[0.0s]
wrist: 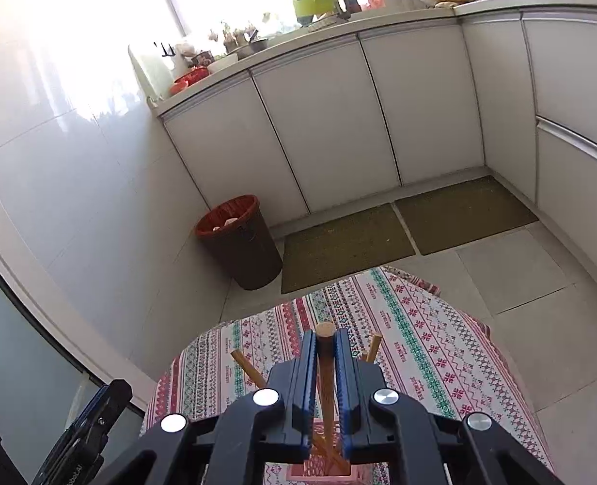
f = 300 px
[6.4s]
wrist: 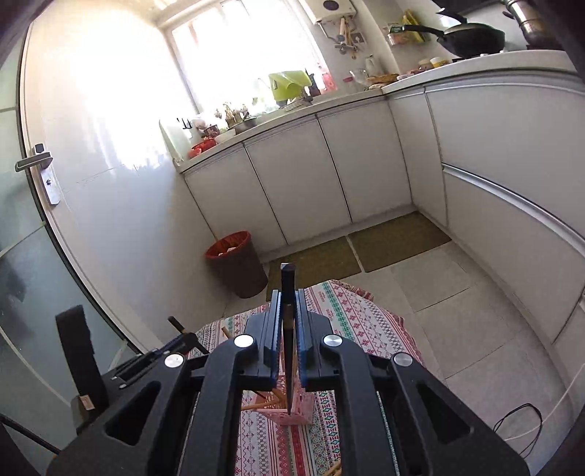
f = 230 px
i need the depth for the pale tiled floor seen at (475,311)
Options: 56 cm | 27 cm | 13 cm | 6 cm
56 cm
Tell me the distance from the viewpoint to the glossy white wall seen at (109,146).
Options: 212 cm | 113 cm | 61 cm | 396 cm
61 cm
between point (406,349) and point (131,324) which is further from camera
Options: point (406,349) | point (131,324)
point (131,324)
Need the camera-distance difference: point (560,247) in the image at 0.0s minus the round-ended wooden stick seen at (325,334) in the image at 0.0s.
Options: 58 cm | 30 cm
58 cm
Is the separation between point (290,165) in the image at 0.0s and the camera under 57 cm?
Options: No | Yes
No
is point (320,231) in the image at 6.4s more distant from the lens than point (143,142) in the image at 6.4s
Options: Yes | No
Yes
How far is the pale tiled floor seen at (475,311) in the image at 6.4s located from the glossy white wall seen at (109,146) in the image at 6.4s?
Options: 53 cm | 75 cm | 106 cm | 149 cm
149 cm
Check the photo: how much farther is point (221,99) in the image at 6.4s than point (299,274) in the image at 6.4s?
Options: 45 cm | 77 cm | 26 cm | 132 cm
26 cm
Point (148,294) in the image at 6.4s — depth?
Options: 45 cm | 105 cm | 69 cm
69 cm
